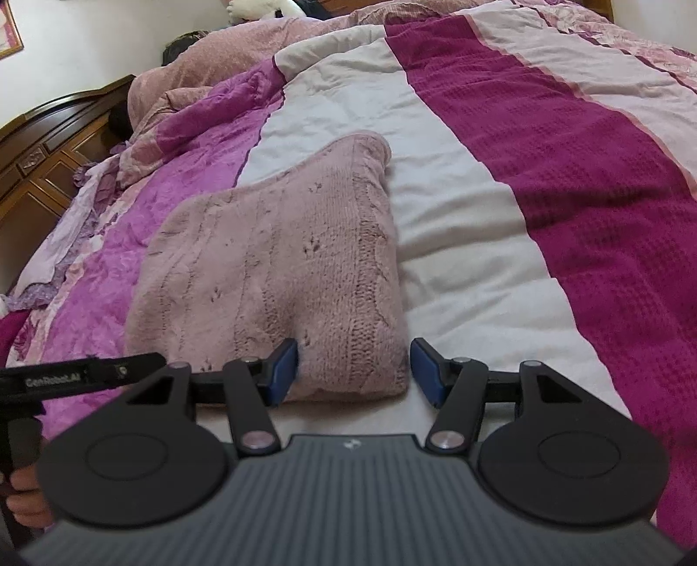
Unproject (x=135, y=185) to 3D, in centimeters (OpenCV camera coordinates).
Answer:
(-63.4, -24.4, 76.7)

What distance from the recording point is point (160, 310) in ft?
0.666

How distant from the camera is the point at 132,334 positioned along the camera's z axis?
0.620 ft

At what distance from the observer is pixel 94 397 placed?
235 mm

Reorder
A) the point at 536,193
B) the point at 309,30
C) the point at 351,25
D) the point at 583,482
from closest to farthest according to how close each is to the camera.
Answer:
the point at 583,482
the point at 536,193
the point at 351,25
the point at 309,30

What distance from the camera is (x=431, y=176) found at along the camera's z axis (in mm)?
255

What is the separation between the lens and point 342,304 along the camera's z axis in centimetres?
14.2

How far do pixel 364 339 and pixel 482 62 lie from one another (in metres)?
0.487

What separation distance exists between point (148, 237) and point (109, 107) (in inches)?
67.64

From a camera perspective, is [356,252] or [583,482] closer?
[583,482]

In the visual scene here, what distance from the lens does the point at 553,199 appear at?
181 mm

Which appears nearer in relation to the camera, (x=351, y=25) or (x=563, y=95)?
(x=563, y=95)

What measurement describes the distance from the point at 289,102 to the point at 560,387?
0.707 meters

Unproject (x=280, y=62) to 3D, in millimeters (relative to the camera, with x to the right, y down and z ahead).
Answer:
(-178, -503, 659)

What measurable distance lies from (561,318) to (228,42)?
134.2 centimetres

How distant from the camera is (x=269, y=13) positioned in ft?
5.622

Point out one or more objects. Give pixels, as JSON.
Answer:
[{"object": "dark wooden headboard", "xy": [39, 161]}]

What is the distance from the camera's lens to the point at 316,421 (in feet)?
0.506
